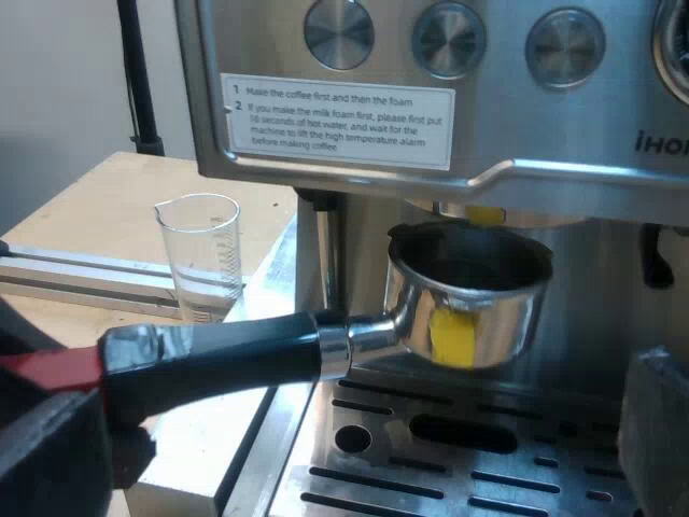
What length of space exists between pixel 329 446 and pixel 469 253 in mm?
135

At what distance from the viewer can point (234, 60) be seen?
19.3 cm

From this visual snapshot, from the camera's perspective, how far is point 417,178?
0.661 feet

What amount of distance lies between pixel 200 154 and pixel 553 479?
0.758ft

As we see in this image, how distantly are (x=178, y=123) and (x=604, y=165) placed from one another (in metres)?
1.227

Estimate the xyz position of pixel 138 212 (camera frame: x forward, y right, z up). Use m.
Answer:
(0.667, -0.218, 0.059)

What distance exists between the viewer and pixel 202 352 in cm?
22.1

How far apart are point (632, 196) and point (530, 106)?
0.040 m

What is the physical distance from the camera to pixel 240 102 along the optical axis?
20.0cm

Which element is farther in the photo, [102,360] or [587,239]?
[587,239]

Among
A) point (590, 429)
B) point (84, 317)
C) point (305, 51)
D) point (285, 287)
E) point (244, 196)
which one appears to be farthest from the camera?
point (244, 196)

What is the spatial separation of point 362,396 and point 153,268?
242mm

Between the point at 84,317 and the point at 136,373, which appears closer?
the point at 136,373

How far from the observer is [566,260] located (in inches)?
12.91

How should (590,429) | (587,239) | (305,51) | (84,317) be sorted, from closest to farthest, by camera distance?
(305,51)
(587,239)
(590,429)
(84,317)

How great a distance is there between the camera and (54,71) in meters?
1.269

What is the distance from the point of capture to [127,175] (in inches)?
29.12

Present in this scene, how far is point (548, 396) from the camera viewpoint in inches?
14.56

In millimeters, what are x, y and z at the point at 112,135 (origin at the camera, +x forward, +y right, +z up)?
(1315, -479, 269)

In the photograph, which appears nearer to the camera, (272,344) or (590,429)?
(272,344)

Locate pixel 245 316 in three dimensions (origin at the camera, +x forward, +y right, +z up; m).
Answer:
(0.443, -0.073, -0.031)

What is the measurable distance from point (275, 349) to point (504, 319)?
0.273 ft

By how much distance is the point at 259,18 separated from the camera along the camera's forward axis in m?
0.185
